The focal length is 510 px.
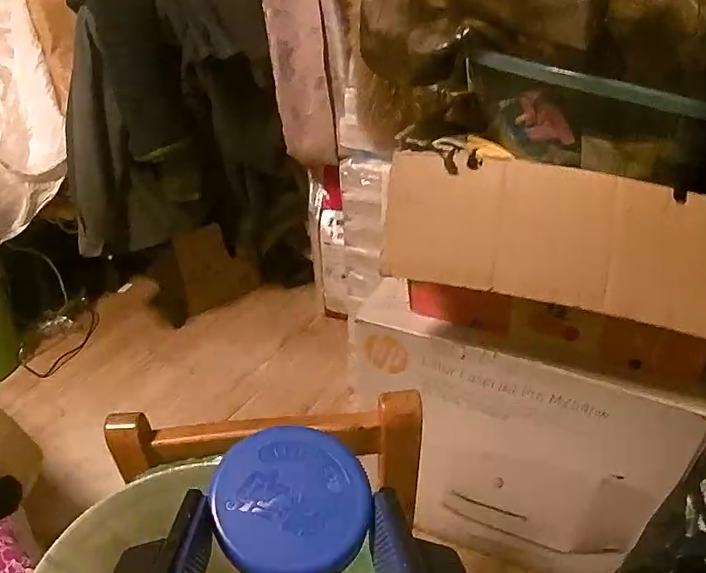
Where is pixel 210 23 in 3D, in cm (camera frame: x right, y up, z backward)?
(-29.6, 60.7, -101.3)

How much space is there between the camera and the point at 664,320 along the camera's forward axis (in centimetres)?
41.6

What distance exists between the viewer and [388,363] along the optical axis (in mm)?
689

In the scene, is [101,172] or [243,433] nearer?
[243,433]

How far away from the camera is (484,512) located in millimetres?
737

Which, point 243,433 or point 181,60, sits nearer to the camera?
point 243,433

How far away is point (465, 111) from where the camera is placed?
2.246ft

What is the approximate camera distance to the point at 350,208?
3.160 feet

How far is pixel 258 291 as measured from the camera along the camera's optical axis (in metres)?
1.617

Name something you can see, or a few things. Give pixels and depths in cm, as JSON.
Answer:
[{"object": "round blue lid", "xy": [289, 505], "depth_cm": 11.1}]

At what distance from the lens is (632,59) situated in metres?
0.348

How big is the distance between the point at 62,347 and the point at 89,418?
388 mm

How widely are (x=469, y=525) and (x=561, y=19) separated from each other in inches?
29.13

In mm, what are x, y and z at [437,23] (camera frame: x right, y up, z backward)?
(88, 258, -446)

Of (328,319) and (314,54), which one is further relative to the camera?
(328,319)

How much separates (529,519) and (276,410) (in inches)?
26.00

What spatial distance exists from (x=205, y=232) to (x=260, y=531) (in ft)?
4.709

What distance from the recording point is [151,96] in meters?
1.036
